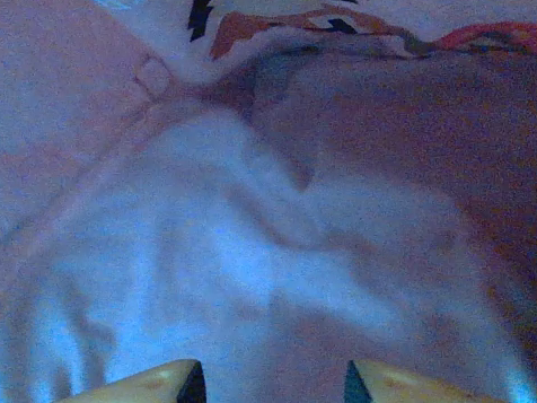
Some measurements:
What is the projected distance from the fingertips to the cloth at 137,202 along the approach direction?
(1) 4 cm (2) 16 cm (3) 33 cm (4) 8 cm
(2)
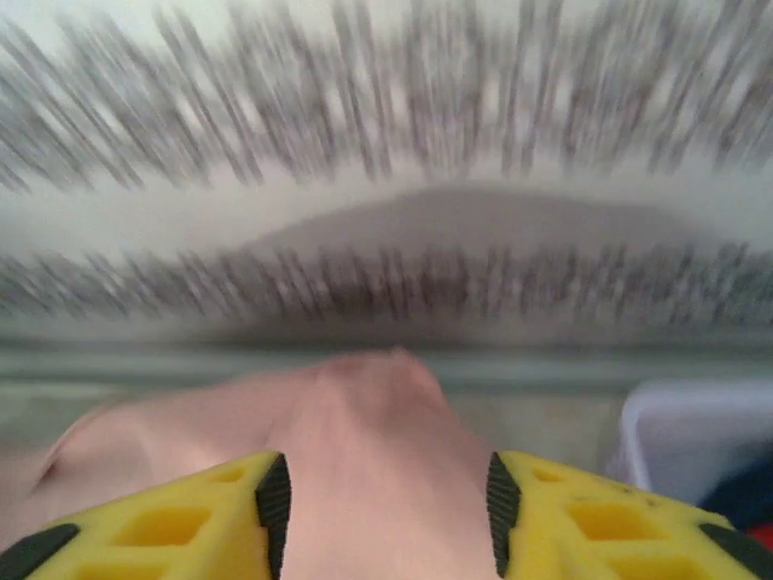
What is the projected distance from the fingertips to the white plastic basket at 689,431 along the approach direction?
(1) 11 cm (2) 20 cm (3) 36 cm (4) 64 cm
(1)
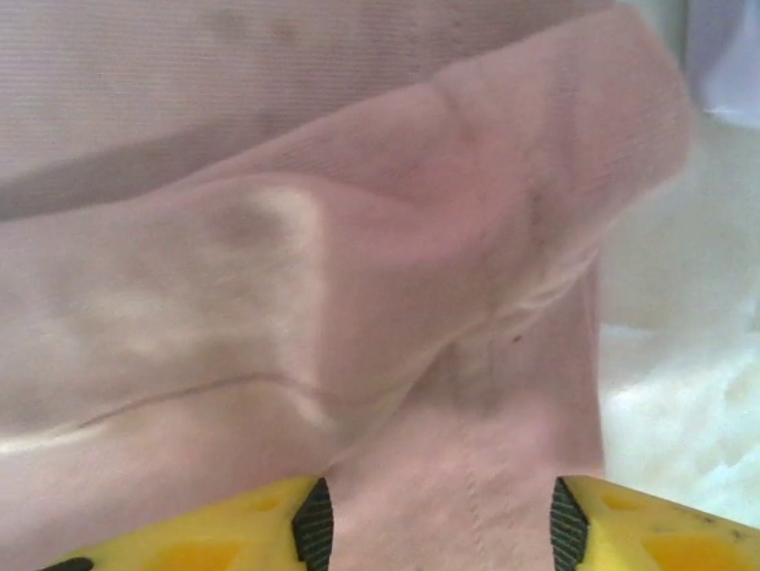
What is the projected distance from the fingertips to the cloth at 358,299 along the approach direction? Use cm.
1 cm
